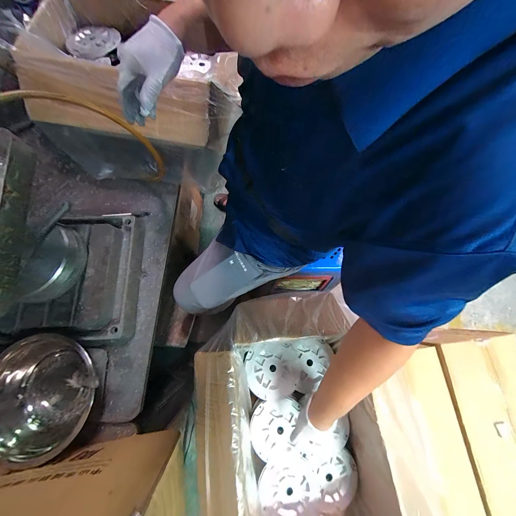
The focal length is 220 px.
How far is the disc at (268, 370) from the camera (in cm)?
54.3
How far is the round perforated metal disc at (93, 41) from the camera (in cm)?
56.9
